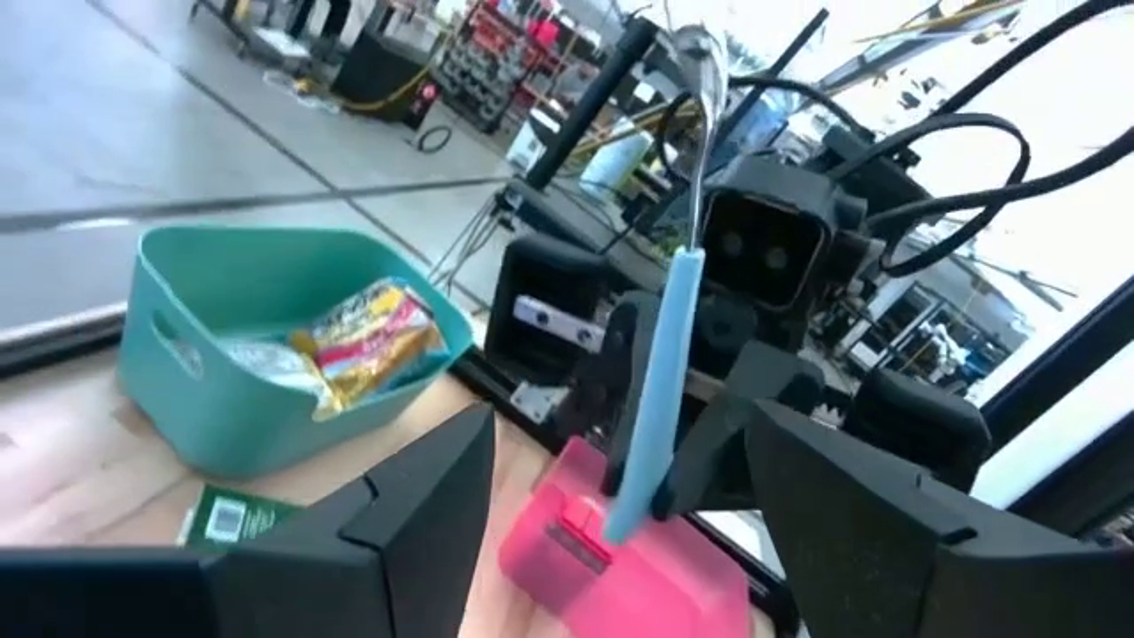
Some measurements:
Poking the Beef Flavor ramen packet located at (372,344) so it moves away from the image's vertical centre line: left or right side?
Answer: Right.
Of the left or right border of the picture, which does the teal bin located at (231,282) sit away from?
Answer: Right.
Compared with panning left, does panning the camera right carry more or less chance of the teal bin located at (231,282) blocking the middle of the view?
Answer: Less.
